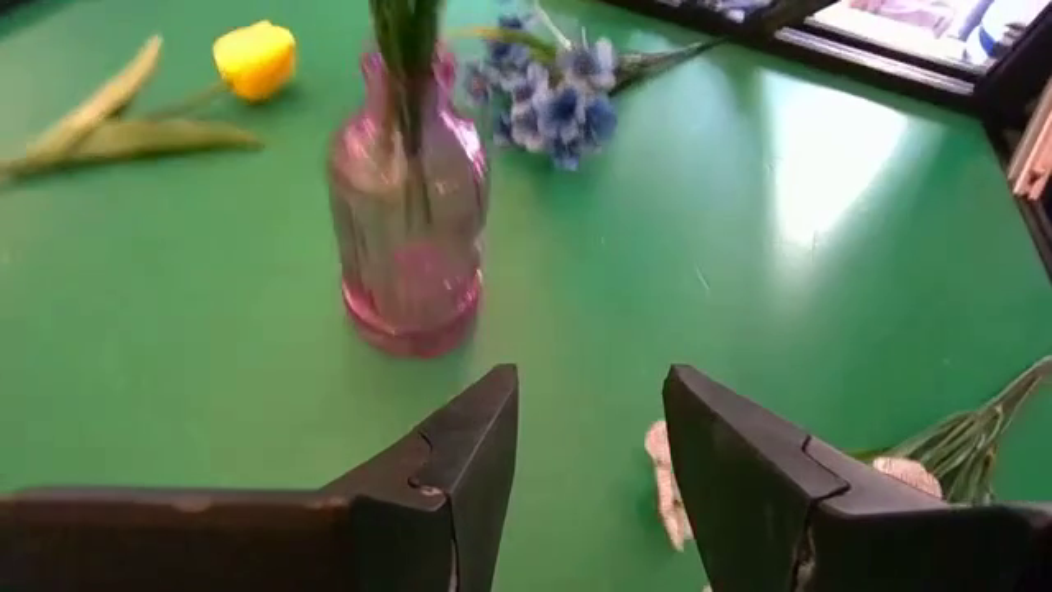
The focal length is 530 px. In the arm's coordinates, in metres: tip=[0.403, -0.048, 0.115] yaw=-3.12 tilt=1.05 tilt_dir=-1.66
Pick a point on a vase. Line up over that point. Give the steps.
Vase: pixel (408, 198)
Spot straight below the gripper: (498, 554)
Offset right in the picture ≈ -0.048 m
Offset up in the picture ≈ 0.095 m
Picture right, in the arm's axes = (cos(yaw), sin(yaw)) = (cos(-3.12), sin(-3.12)) = (-1.000, -0.022)
Picture up, in the arm's axes = (-sin(yaw), cos(yaw)) = (0.022, -1.000)
Move = offset right · picture right + offset up · picture up = -0.048 · (-1.000, -0.022) + 0.095 · (0.022, -1.000) = (0.050, -0.094) m
Target = tip + move = (0.403, -0.048) + (0.050, -0.094) = (0.453, -0.142) m
Length of the move = √(0.050² + (-0.094)²) = 0.106 m
Lined up already (within 0.02 m)? 0.106 ≥ 0.02, so no
